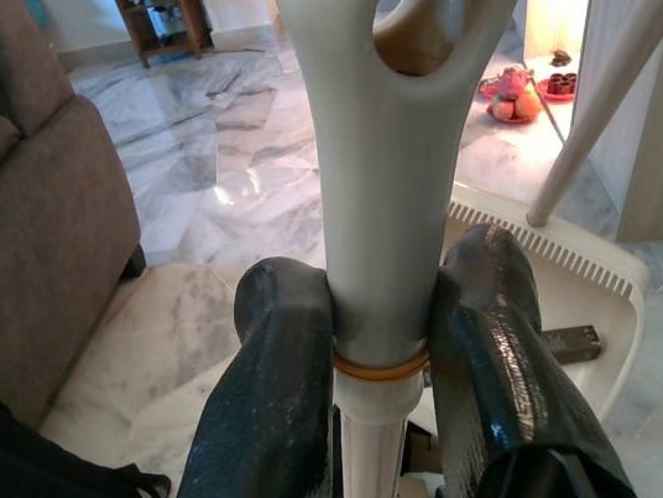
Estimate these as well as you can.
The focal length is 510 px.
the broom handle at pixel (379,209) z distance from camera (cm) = 7.6
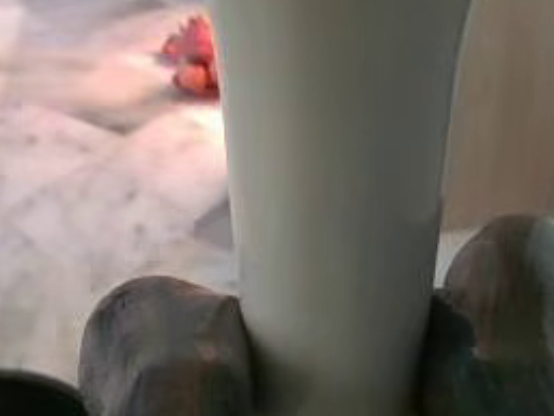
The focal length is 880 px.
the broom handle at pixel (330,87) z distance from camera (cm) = 7.1
